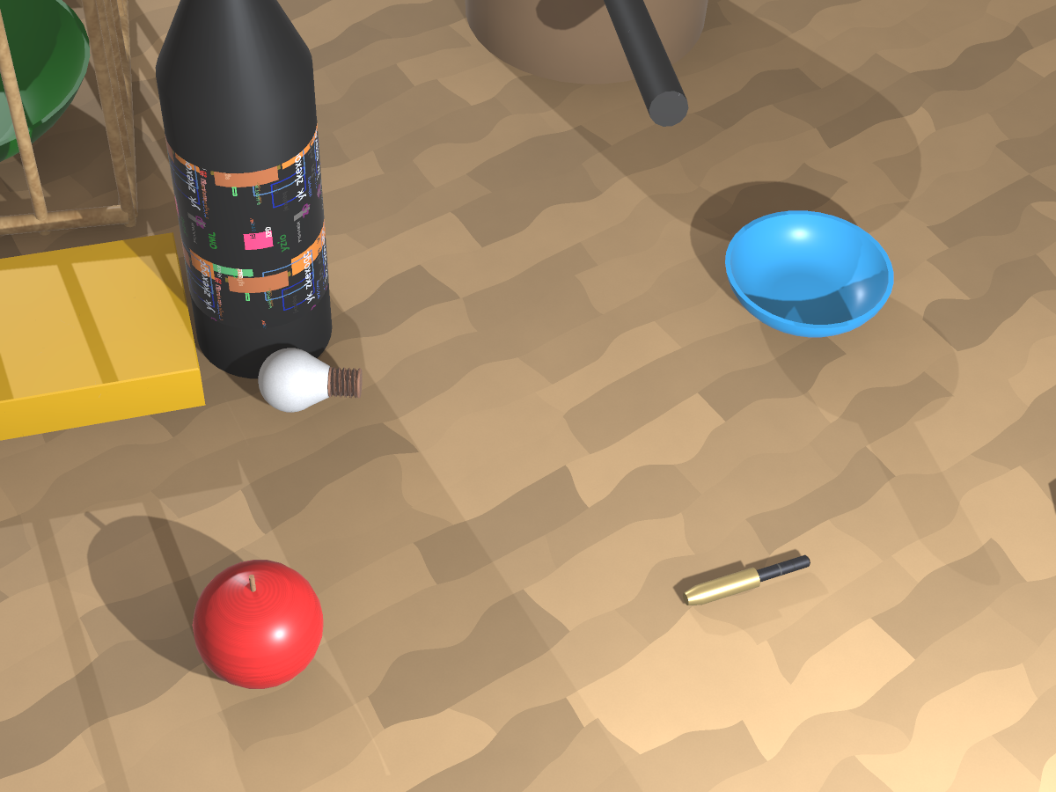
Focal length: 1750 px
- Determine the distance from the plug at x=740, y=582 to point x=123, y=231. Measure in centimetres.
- approximately 42.9cm
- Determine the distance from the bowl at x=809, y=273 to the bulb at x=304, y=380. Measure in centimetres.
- approximately 30.9cm
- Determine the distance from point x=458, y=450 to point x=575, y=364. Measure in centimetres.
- approximately 9.1cm
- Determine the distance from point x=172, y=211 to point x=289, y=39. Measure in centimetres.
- approximately 24.8cm
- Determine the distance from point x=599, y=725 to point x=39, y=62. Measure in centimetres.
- approximately 58.3cm
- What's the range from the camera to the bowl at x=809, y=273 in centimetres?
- approximately 103.2cm
